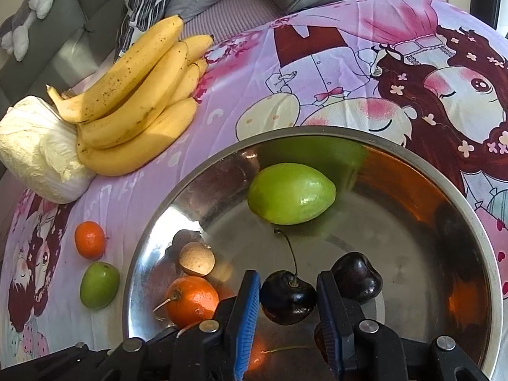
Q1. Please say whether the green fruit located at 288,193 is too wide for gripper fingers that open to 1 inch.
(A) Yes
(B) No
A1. (A)

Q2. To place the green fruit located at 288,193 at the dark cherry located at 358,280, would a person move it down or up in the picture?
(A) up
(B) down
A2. (B)

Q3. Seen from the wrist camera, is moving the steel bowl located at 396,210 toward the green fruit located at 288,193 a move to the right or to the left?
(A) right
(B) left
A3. (B)

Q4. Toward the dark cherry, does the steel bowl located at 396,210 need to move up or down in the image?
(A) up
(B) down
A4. (B)

